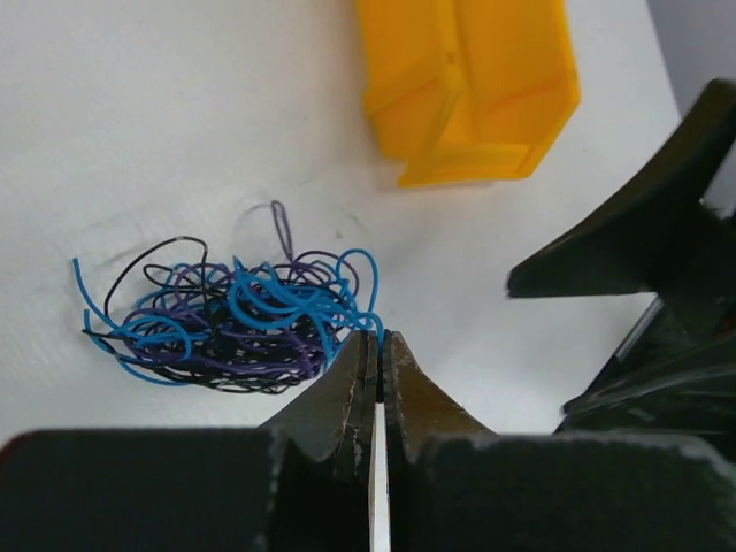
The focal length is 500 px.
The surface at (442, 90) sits 24.9 cm from the camera.
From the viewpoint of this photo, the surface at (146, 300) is 23.2 cm away.
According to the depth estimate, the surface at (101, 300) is 22.2 cm from the camera.
